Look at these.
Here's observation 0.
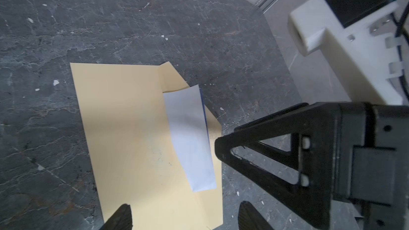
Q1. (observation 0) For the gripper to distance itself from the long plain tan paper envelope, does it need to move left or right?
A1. right

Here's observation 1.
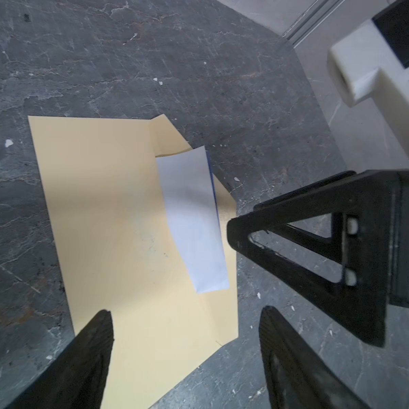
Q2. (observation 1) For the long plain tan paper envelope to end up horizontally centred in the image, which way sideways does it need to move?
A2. right

